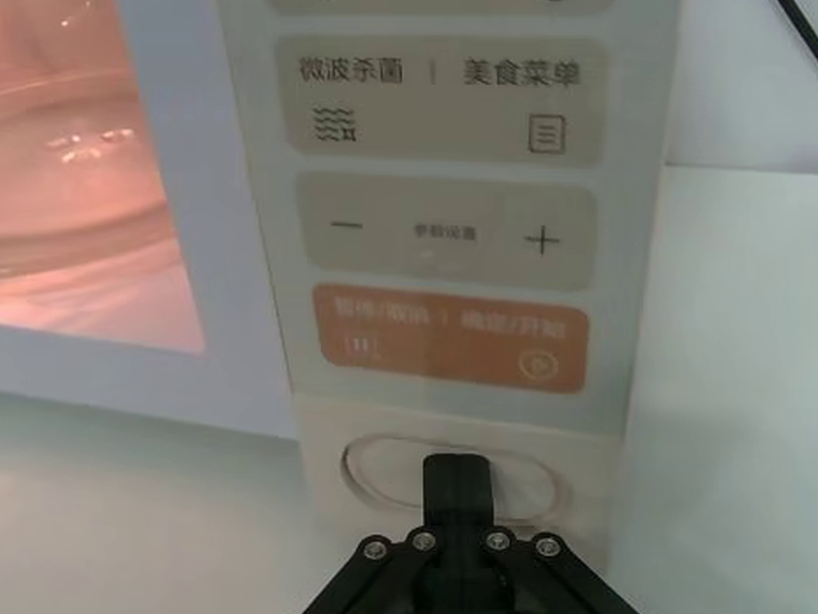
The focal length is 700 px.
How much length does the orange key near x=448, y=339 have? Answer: ~2.3 in
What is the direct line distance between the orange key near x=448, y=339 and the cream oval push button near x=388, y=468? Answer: ~1.8 in
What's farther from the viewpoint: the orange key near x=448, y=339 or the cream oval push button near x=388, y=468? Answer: The cream oval push button
